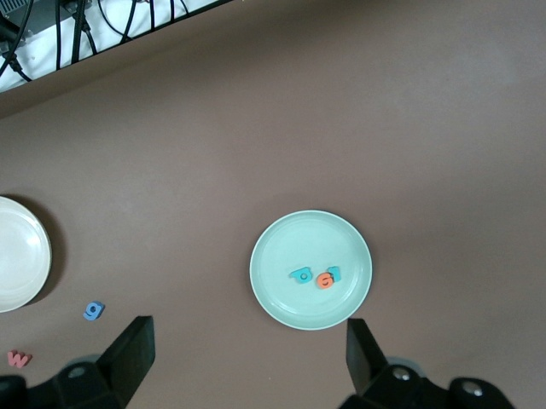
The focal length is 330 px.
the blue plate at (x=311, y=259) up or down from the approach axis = down
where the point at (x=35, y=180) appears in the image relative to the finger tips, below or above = above
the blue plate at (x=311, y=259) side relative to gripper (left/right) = right
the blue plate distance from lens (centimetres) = 55.6
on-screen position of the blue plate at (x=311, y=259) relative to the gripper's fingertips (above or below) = above
